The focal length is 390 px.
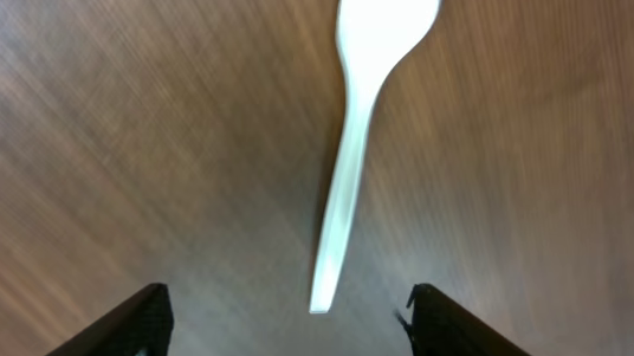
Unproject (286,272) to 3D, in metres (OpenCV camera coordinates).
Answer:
(-0.013, 0.041, 0.166)

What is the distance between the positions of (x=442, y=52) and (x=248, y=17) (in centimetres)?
6.7

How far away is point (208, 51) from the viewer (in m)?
0.12

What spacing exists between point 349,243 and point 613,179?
12.0 cm

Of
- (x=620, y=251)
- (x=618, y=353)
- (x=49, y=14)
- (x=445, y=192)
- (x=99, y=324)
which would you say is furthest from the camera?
(x=618, y=353)

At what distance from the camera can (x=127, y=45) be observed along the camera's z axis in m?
0.11

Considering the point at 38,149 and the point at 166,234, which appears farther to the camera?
the point at 166,234

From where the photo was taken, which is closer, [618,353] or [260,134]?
[260,134]

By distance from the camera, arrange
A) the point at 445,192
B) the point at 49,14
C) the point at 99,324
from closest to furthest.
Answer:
the point at 99,324
the point at 49,14
the point at 445,192

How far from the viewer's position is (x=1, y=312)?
15.0 cm

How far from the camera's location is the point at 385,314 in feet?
0.62

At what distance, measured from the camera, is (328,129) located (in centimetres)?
13.8

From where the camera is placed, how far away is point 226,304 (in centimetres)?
16.8

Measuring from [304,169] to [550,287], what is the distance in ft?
0.48

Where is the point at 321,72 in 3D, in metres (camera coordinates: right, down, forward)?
(0.001, -0.035, 0.128)

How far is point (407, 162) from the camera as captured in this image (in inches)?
5.95

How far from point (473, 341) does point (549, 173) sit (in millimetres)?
125

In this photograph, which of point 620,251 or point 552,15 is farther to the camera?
point 620,251

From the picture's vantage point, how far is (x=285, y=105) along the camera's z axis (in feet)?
0.43

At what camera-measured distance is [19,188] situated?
5.02 inches

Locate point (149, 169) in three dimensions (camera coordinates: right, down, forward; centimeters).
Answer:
(-6.0, -0.3, 13.3)

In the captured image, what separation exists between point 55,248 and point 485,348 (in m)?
0.15

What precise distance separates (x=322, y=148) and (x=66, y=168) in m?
0.09
